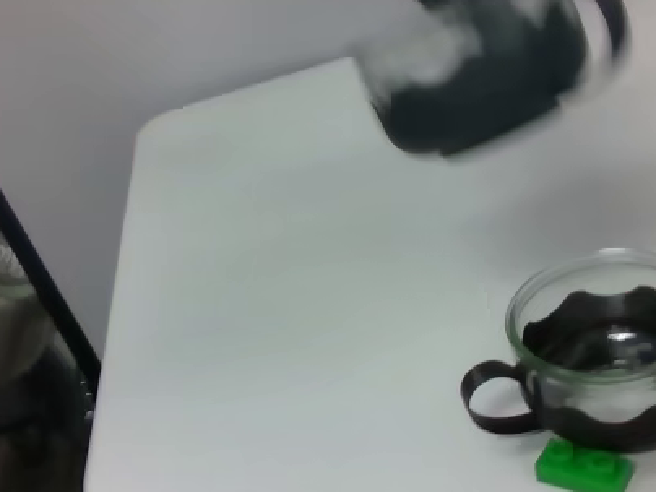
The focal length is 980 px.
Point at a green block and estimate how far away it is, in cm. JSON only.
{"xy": [591, 473], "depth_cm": 36.2}
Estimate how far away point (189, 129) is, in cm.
71.3
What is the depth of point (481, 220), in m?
0.522
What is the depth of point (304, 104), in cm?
69.1
